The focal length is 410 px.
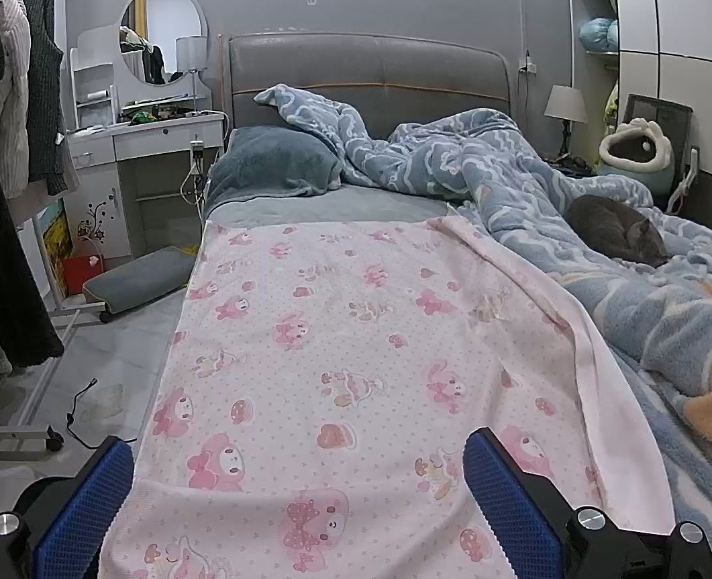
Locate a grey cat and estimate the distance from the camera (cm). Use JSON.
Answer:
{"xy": [617, 228], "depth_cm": 79.1}

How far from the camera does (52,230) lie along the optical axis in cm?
135.2

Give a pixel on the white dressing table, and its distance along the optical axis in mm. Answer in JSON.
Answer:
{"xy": [137, 144], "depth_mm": 1484}

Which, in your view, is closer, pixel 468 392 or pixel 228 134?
pixel 468 392

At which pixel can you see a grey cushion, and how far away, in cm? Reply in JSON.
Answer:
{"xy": [137, 279], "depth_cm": 141.6}

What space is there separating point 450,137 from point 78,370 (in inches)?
67.36

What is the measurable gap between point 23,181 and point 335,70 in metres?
1.403

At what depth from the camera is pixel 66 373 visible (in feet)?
3.330

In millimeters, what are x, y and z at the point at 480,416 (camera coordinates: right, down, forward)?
(116, 113, 351)

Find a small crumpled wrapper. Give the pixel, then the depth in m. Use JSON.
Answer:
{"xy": [104, 401], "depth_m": 0.935}

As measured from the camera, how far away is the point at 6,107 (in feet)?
2.314

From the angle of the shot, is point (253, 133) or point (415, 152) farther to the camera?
point (253, 133)

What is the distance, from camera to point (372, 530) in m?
0.243

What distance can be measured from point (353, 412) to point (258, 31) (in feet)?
6.424

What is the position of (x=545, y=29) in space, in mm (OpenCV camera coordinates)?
(1247, -1617, 2006)

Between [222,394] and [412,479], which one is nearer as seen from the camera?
[412,479]

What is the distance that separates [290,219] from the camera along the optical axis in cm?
90.8

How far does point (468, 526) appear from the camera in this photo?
246mm

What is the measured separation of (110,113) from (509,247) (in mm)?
1854

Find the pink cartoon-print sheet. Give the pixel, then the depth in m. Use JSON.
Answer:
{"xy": [352, 373], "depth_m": 0.411}

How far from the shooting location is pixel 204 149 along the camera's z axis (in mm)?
1588

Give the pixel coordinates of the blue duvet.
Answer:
(701, 332)

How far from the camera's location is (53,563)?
4.9 centimetres
